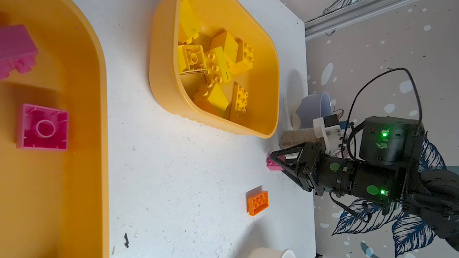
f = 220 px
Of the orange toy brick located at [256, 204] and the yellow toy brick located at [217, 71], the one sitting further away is the orange toy brick.
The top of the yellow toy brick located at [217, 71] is 0.038 m above the work surface.
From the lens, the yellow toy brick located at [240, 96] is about 0.399 m away.
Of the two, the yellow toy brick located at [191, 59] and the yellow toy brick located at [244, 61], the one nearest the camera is the yellow toy brick located at [191, 59].
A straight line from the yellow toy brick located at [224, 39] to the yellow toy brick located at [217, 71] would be 0.053 m long.
